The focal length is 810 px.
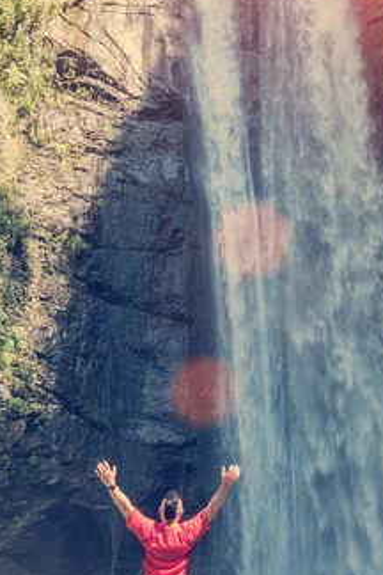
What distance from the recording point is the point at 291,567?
46.7 feet

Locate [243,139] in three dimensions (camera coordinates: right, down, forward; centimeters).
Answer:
(107, -303, 1627)

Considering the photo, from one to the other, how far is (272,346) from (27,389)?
15.0 ft

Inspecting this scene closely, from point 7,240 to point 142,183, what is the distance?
2.84 metres

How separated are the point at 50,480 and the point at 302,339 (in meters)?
5.13

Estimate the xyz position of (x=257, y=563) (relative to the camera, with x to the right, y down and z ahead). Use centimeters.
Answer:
(117, 477, 1426)

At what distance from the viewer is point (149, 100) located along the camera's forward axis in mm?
15463

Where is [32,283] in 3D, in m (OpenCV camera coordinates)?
(-2.57, -0.09, 13.38)

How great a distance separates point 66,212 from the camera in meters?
14.0

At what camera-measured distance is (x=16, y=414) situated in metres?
12.7

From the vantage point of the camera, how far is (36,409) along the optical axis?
12.9 metres

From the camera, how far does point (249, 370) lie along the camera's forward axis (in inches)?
582

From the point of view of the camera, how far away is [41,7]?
15323mm

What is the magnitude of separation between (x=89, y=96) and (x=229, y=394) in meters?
6.09

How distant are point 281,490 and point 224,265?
422 centimetres

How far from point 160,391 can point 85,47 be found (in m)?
6.72

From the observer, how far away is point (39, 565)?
13476 mm

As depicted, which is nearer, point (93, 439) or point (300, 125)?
point (93, 439)

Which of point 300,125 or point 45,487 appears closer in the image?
point 45,487

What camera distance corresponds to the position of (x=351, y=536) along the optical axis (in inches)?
563

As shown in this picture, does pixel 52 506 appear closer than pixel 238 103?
Yes
